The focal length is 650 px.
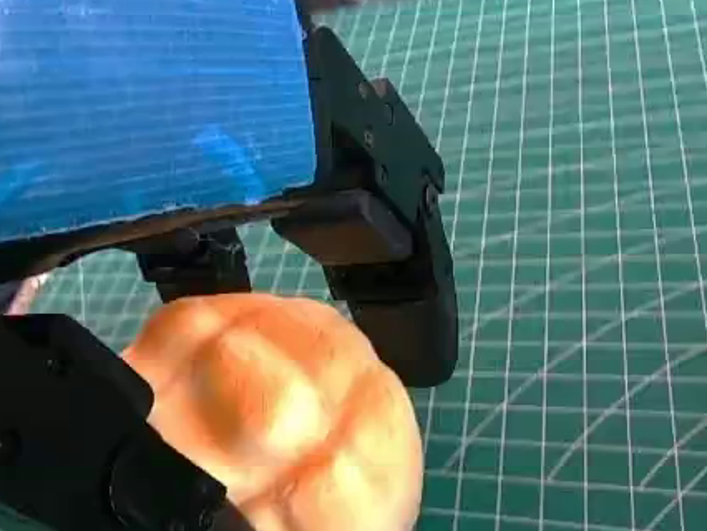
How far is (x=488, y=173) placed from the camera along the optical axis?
0.746ft

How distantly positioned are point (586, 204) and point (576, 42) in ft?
0.283

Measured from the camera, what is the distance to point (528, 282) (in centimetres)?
19.3

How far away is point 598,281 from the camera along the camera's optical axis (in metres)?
0.188

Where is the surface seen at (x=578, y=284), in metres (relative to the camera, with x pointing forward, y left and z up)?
(0.189, -0.063, -0.006)

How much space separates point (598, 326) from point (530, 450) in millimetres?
41

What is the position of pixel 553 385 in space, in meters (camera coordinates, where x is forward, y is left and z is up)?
(0.170, -0.052, -0.031)

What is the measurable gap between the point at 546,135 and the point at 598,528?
0.135m

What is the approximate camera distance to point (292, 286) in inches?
8.58

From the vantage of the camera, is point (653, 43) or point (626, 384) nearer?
point (626, 384)

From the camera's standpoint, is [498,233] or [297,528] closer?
[297,528]

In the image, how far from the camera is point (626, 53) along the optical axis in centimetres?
24.8

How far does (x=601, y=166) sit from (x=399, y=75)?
100 mm

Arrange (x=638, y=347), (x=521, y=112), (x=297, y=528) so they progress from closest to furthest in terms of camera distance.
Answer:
(x=297, y=528) → (x=638, y=347) → (x=521, y=112)

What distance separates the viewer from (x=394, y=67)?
285 mm

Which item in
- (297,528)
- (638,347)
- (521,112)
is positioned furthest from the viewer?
(521,112)

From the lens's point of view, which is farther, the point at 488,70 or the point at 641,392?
the point at 488,70

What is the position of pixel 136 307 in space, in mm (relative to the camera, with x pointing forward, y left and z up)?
(230, 78, -15)

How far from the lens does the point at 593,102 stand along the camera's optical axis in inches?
9.30

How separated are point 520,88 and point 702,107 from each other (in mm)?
61

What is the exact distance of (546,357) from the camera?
176 mm

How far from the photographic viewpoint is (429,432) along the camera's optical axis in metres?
0.171

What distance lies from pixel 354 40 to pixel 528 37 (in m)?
0.080
